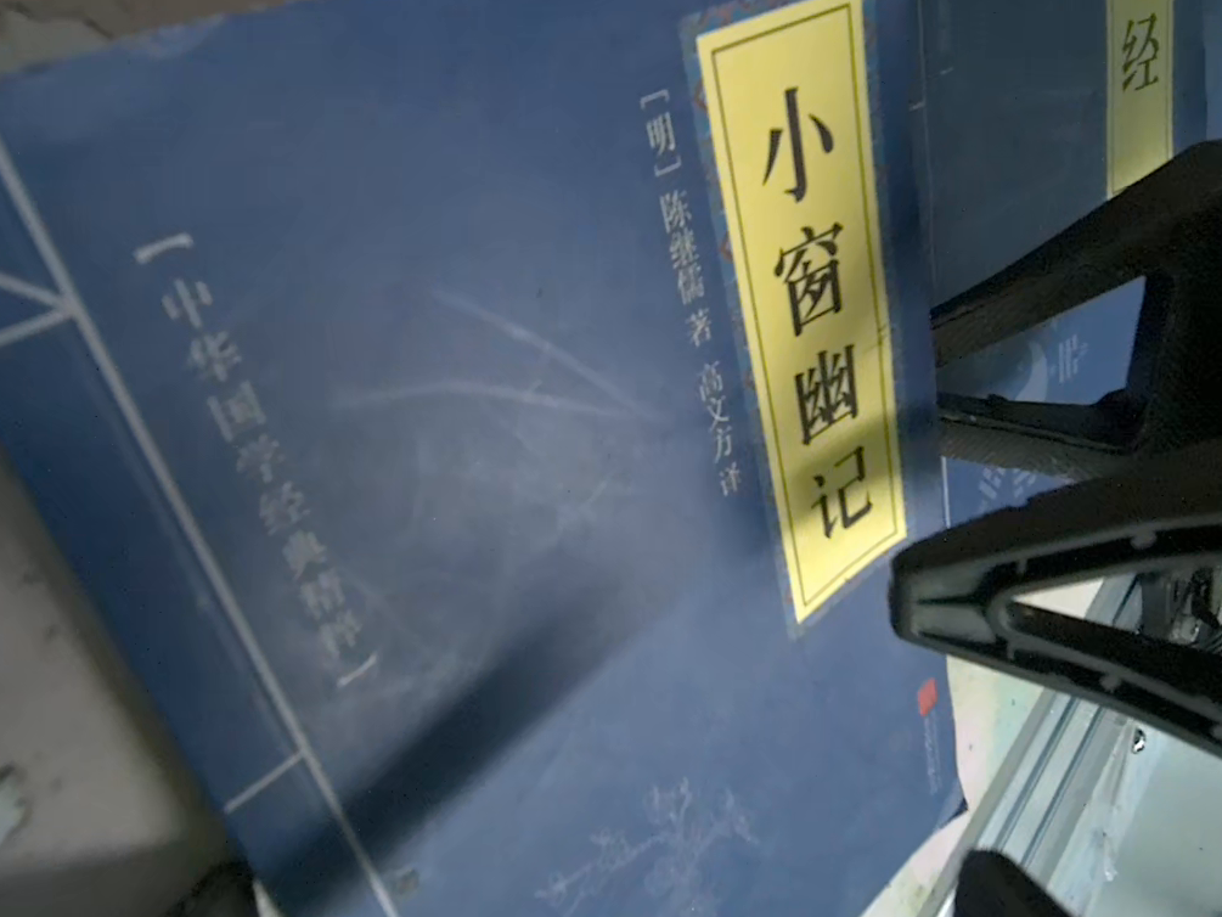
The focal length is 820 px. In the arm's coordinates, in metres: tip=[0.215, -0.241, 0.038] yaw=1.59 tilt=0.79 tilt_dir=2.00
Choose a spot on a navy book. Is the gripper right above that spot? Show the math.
Navy book: at (421, 293)
Where the gripper would land: (504, 818)
Offset right in the picture: about -0.011 m
Offset up in the picture: about 0.063 m
Picture right, in the arm's axes = (cos(yaw), sin(yaw)) = (cos(1.59), sin(1.59)) = (-0.019, 1.000)
Picture up, in the arm's axes = (-sin(yaw), cos(yaw)) = (-1.000, -0.019)
Move = offset right * picture right + offset up * picture up = -0.011 * (-0.019, 1.000) + 0.063 * (-1.000, -0.019) = (-0.063, -0.012) m
New position = tip + move = (0.215, -0.241) + (-0.063, -0.012) = (0.152, -0.253) m
Distance to move = sqrt((-0.063)^2 + (-0.012)^2) = 0.064 m
Lined up (within 0.02 m)? 0.064 >= 0.02, so no
